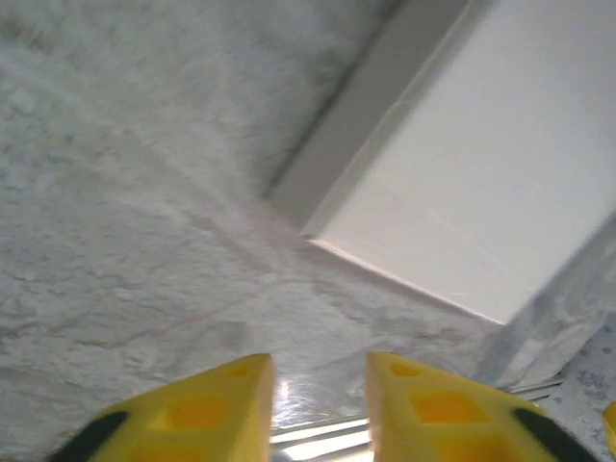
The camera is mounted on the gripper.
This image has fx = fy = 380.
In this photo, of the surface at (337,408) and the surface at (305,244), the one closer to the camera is the surface at (305,244).
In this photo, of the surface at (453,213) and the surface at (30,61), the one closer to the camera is the surface at (30,61).
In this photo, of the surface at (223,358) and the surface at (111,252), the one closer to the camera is the surface at (111,252).
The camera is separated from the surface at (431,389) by 7.0 cm.
